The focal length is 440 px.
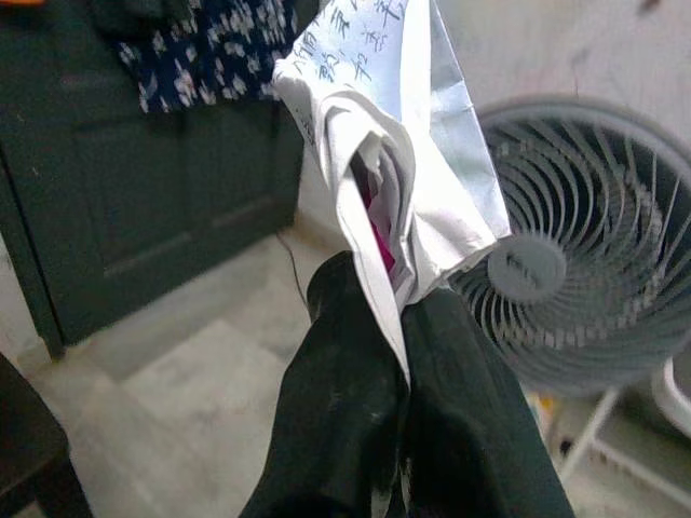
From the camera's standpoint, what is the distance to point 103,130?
83.3 cm

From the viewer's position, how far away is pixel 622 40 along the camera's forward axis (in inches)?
32.29

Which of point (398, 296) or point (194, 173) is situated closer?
point (398, 296)

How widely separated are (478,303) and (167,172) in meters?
0.804

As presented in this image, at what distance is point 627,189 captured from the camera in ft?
1.062

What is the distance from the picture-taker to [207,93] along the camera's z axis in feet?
2.958

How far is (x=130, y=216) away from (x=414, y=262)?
100.3 cm

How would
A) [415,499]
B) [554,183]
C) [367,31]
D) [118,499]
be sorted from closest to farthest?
[415,499], [367,31], [554,183], [118,499]

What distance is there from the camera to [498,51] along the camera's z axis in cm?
93.5

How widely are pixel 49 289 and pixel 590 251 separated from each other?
950 mm

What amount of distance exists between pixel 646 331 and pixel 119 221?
36.85 inches

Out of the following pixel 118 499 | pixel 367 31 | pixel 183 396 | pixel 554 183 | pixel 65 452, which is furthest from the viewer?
pixel 183 396

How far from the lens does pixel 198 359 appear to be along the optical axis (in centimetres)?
100.0

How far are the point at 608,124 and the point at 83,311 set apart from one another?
1.011 meters

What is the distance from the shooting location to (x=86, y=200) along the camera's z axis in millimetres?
866

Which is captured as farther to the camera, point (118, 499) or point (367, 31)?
point (118, 499)

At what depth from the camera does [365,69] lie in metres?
0.088

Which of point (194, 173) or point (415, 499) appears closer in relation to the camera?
point (415, 499)

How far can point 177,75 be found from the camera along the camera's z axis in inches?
32.69

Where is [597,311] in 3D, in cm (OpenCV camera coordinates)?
(21.0, 4.6, 36.3)

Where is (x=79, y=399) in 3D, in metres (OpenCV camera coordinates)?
(-0.537, 0.292, 0.890)

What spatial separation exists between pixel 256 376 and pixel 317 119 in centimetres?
97.7

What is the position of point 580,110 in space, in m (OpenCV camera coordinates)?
(0.174, -0.107, 0.322)
